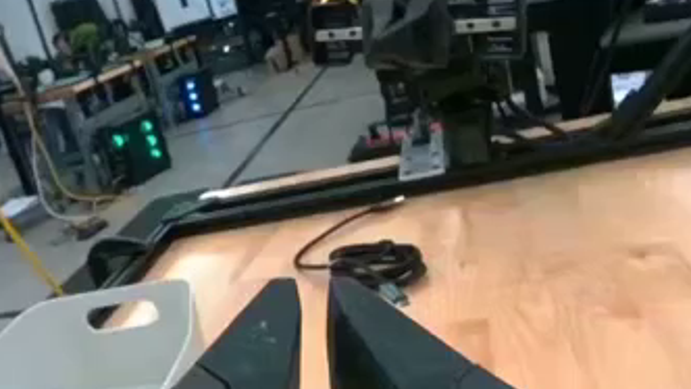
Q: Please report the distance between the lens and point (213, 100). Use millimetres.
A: 5573 mm
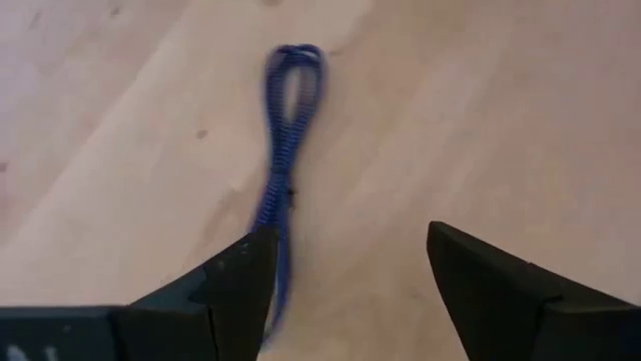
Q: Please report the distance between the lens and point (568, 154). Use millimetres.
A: 159 mm
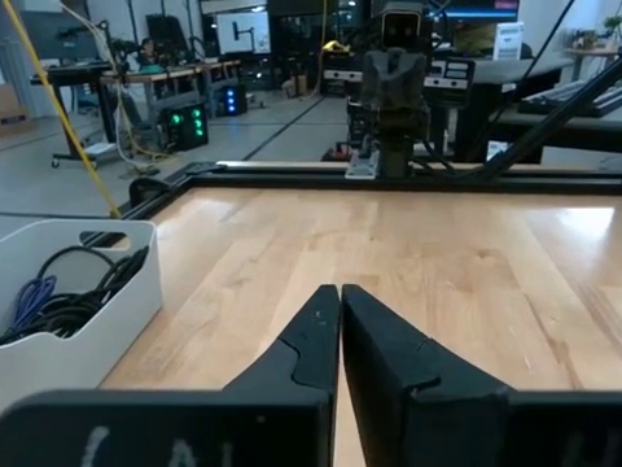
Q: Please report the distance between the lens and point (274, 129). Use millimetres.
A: 4815 mm
